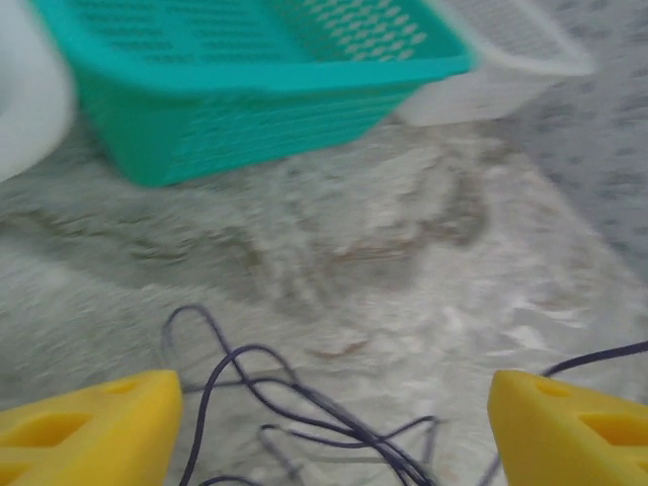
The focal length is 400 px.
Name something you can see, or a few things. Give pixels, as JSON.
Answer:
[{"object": "cables", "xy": [295, 406]}]

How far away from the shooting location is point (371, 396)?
0.218m

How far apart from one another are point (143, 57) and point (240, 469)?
272 mm

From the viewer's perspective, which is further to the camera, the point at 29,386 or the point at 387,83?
the point at 387,83

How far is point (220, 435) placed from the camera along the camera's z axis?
17.5 cm

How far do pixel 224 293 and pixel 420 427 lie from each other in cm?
13.1

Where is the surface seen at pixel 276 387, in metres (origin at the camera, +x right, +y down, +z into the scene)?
(-0.026, 0.072, 0.198)

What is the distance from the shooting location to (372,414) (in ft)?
0.695

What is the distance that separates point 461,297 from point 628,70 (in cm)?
36.3

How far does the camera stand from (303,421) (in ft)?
0.638

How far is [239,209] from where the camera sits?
0.815 ft

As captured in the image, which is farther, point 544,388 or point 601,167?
point 601,167

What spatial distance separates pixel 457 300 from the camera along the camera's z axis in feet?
0.947

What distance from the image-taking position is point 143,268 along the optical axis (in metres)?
0.201

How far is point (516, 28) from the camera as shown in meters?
0.472

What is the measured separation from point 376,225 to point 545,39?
348mm

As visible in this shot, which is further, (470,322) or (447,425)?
(470,322)

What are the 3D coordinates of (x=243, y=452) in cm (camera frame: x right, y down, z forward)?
(-3.8, 9.3, 17.6)
